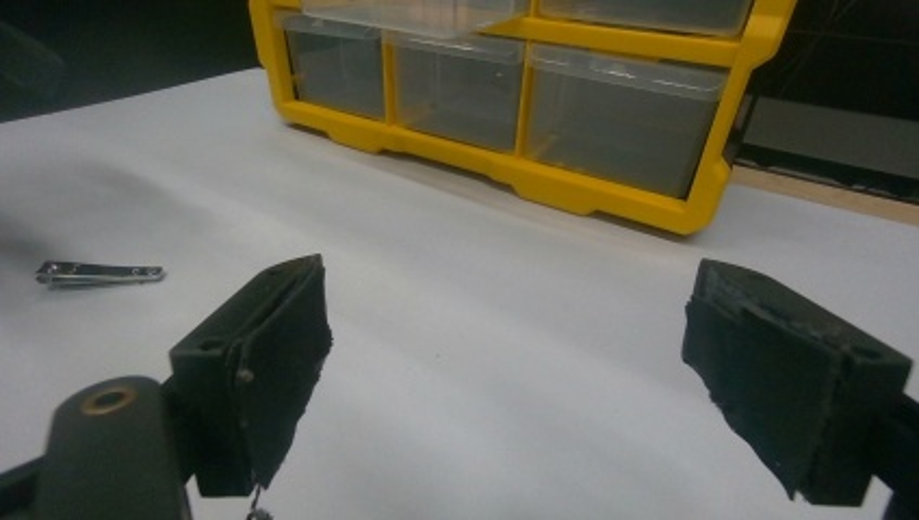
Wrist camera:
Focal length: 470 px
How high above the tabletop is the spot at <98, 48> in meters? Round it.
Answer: ~0.05 meters
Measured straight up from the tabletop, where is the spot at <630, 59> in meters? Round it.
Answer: ~0.10 meters
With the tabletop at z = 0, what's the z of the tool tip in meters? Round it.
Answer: ~0.09 meters
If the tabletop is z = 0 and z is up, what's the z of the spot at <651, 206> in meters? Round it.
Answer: ~0.02 meters
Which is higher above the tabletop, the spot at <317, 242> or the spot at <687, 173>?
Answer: the spot at <687, 173>
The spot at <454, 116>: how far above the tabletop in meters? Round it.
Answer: ~0.04 meters
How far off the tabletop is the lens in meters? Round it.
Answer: ~0.16 meters
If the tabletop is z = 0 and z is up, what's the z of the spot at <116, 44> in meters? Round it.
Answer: ~0.05 meters
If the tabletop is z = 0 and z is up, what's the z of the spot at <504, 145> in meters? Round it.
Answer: ~0.03 meters
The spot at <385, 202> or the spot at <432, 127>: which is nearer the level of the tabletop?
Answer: the spot at <385, 202>
